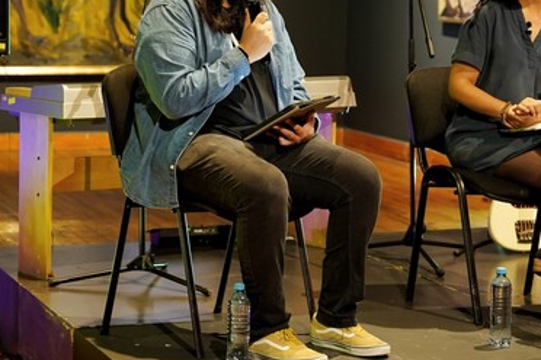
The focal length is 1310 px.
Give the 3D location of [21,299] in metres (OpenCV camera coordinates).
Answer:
(-0.84, 0.40, 4.40)

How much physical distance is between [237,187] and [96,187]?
1688 millimetres

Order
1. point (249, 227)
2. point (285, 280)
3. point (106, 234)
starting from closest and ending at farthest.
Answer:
point (249, 227) → point (285, 280) → point (106, 234)

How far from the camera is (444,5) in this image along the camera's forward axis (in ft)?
27.5

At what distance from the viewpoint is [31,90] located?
4582 millimetres

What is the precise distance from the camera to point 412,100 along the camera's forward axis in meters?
4.38

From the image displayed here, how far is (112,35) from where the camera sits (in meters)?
8.83

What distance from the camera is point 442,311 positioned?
4148 millimetres

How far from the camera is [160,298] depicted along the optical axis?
4.29 meters

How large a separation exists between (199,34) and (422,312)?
1.15 m

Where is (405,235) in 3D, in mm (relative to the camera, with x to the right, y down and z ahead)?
(549, 228, 5401)

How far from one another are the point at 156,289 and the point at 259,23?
3.99ft

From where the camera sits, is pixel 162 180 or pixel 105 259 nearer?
pixel 162 180

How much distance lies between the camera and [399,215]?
22.0ft

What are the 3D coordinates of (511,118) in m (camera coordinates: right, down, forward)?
(0.76, -0.19, 4.15)

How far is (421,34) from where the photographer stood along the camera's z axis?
874cm

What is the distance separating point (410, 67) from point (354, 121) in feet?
14.0

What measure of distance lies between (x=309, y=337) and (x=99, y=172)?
1550mm

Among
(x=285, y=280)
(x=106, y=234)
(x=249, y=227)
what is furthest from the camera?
(x=106, y=234)

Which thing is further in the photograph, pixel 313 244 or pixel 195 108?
pixel 313 244

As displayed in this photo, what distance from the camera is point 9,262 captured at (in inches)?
189

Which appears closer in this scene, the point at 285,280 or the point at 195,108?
the point at 195,108

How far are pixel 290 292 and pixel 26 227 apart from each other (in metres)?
0.94
